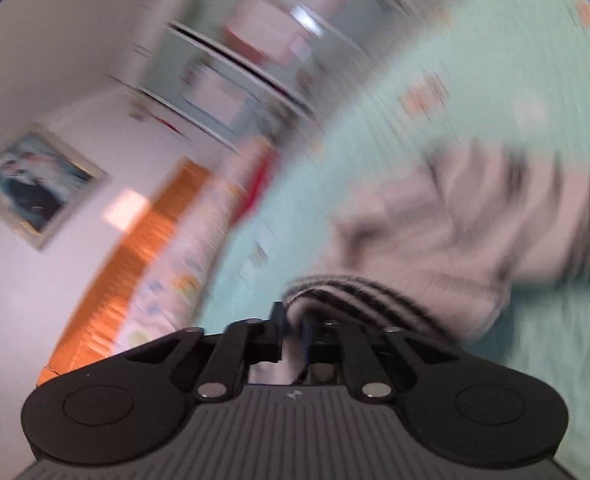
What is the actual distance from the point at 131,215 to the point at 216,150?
1187 millimetres

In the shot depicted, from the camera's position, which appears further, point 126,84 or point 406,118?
point 126,84

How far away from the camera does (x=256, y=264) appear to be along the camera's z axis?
724 millimetres

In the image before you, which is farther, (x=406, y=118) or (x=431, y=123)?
(x=406, y=118)

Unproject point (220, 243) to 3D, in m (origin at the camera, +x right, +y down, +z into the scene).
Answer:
(-0.295, 0.014, 1.084)

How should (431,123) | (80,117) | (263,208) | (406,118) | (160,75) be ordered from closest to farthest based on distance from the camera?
1. (431,123)
2. (406,118)
3. (263,208)
4. (80,117)
5. (160,75)

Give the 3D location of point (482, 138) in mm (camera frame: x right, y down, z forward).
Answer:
(212, -116, 249)

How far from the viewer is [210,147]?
8.061 ft

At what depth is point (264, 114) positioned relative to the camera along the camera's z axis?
7.801 feet

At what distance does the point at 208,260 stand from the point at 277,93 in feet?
6.072

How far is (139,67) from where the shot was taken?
2052mm

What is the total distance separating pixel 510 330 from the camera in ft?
0.463

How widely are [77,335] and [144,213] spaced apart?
2.600ft

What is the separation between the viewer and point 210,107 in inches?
92.81

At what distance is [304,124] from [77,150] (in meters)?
1.625

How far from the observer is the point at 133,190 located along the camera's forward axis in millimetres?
1659

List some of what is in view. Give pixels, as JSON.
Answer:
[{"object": "sweater", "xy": [362, 294]}]

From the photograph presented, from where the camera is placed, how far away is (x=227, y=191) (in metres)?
1.254
